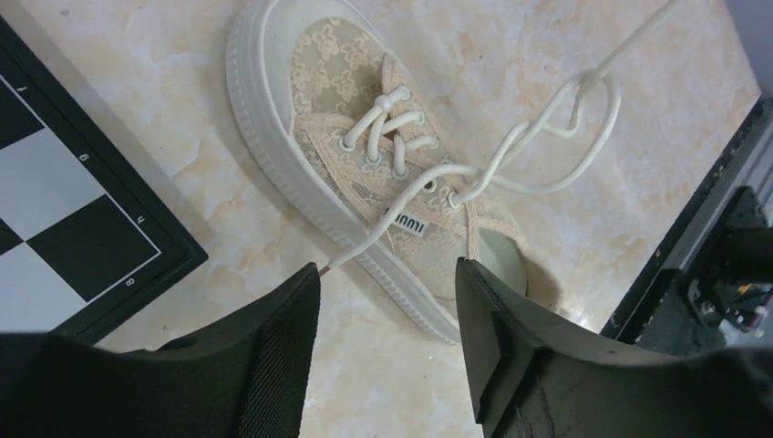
1. Looking at this frame, how far are the fingertips from the chessboard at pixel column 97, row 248? (in cm)
13.6 cm
2. Estimate how far the shoe sits to the left or right of the gripper tips. (in cm)
2.1 cm to the left
3. Distance of the shoe from the lens? (in cm)
20.5 cm
